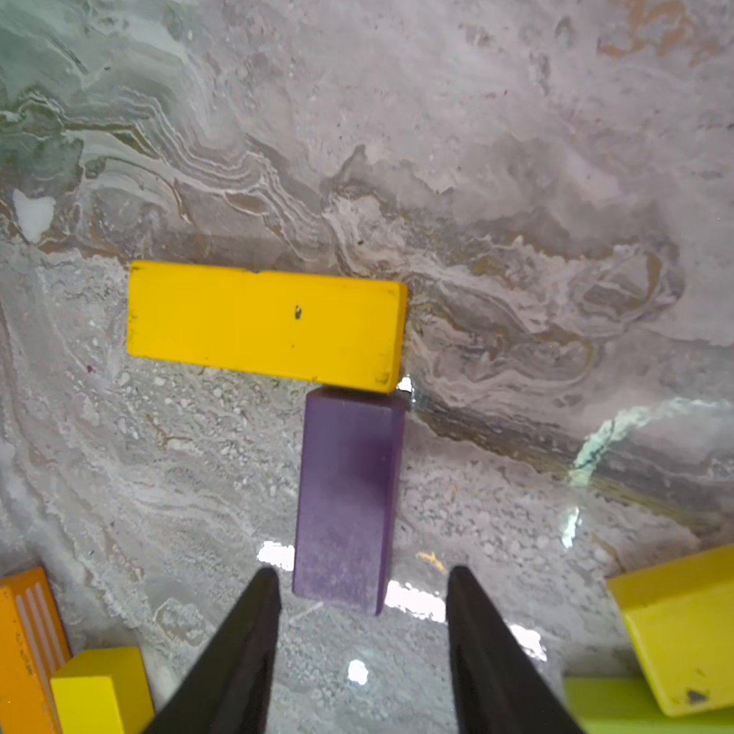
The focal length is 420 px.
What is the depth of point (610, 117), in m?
0.114
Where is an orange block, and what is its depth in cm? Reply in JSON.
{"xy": [12, 616], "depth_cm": 16.2}
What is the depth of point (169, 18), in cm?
14.4
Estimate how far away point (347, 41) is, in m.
0.130
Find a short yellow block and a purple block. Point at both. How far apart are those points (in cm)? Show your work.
Short yellow block: at (99, 685), depth ≈ 15.4 cm
Purple block: at (351, 422), depth ≈ 12.3 cm
Offset across the image ≈ 13.4 cm
Depth offset = 15.4 − 12.3 = 3.1 cm
Distance = √(offset across the image² + depth offset²) = √(13.4² + 3.1²) = 13.8 cm
